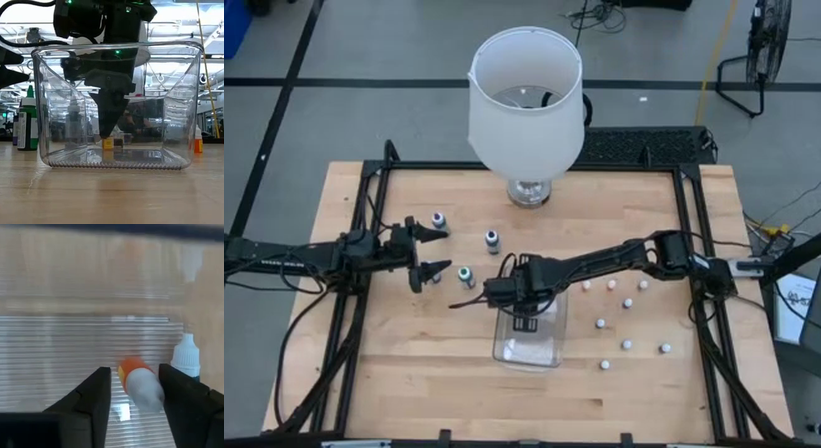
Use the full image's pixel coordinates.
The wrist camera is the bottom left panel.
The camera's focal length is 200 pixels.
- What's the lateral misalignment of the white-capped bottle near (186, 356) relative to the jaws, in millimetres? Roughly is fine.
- Right by 33 millimetres
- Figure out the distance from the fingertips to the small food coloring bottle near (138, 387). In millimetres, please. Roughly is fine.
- About 16 millimetres
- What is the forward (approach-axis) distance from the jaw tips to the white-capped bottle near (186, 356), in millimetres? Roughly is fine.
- About 15 millimetres
